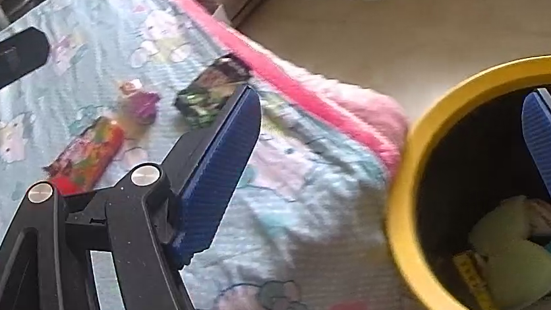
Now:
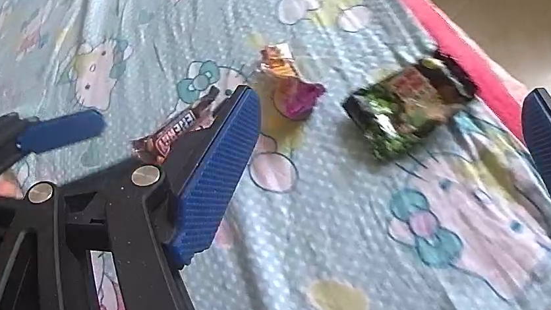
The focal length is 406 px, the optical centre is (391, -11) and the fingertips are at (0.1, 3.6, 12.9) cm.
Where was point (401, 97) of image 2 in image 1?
[207, 89]
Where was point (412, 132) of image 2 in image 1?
[215, 108]
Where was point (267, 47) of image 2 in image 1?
[124, 84]
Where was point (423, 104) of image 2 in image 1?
[220, 88]
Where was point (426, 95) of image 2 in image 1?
[221, 83]
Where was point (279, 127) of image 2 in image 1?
[137, 131]
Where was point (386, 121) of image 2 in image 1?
[199, 106]
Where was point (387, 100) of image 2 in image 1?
[199, 93]
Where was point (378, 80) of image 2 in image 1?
[196, 86]
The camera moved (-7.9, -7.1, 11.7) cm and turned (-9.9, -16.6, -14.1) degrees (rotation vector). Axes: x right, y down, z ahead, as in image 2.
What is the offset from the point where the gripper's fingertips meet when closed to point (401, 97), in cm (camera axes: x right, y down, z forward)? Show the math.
Same point in image 1: (207, 89)
Lens distortion: significant, but it mostly cancels in the depth
Without the rotation = (207, 89) rotated by (9.9, 16.6, 14.1) degrees = (328, -17)
Parallax in y = -17 − 97 = -114 px
Pixels from centre = -17 − (-11) = -6 px
Depth = (focal length × move down − pixels from centre × move ahead) ÷ parallax = (406 × (-7.1) − (-6) × 11.7) ÷ (-114) = (-2882.6 − (-70.2)) ÷ (-114) = -2812.4 ÷ (-114) = 24.7 cm
Right of the camera ≈ 0.6 cm
Down from the camera ≈ 6.7 cm
Offset = (right, down, depth) − fingertips = (0.6, 6.7, 24.7) − (0.1, 3.6, 12.9) = (0.5, 3.1, 11.8) cm
Between the fingers? no
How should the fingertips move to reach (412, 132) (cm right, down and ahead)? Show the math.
Same point in image 1: (215, 108)
Lens distortion: significant, but it mostly cancels in the depth
Without the rotation = (215, 108) rotated by (9.9, 16.6, 14.1) degrees = (332, 1)
Parallax in y = 1 − 132 = -131 px
Pixels from centre = 1 − (-11) = 12 px
Depth = (focal length × move down − pixels from centre × move ahead) ÷ parallax = (406 × (-7.1) − 12 × 11.7) ÷ (-131) = (-2882.6 − 140.4) ÷ (-131) = -3023 ÷ (-131) = 23.1 cm
Right of the camera ≈ 1.3 cm
Down from the camera ≈ 8.5 cm
Offset = (right, down, depth) − fingertips = (1.3, 8.5, 23.1) − (0.1, 3.6, 12.9) = (1.2, 4.9, 10.2) cm
Between the fingers? no
